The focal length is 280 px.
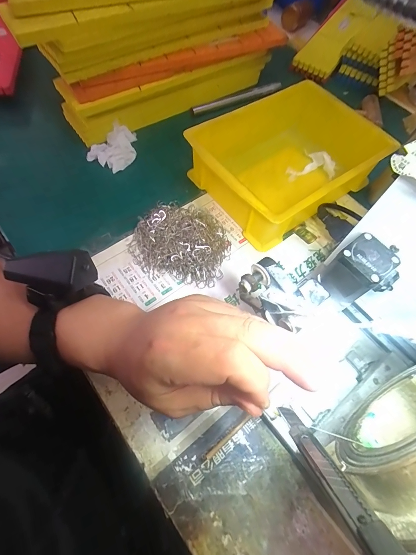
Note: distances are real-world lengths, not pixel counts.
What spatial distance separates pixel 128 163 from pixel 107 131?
72 millimetres

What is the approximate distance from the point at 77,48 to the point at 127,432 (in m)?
0.430

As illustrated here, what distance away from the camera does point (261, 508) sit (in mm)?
252

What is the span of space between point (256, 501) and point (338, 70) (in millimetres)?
713

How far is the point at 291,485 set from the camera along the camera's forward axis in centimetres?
26.0

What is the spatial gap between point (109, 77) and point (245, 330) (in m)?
0.412

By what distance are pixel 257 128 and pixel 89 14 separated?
0.246m

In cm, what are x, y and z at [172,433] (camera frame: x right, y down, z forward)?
(-3.4, 15.1, 27.4)

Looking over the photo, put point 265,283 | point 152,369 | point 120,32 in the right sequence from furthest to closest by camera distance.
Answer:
point 120,32 → point 265,283 → point 152,369

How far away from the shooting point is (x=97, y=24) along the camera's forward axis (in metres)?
0.331

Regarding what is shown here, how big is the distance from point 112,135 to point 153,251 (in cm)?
21.4

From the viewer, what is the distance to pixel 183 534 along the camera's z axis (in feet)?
0.789

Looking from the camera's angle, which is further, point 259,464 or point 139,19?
point 139,19

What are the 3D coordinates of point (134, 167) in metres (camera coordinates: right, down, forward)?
(-0.112, -0.168, 0.432)

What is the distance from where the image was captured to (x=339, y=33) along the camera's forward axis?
521 millimetres

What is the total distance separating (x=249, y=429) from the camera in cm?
28.0

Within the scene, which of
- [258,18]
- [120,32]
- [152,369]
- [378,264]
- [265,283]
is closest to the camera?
[152,369]

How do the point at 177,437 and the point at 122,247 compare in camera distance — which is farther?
the point at 122,247

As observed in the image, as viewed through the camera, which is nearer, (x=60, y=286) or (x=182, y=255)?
(x=60, y=286)

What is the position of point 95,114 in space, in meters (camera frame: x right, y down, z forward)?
(-0.160, -0.232, 0.404)

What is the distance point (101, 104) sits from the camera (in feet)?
1.307

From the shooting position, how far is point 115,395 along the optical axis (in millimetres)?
285

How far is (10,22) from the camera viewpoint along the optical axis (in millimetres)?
313
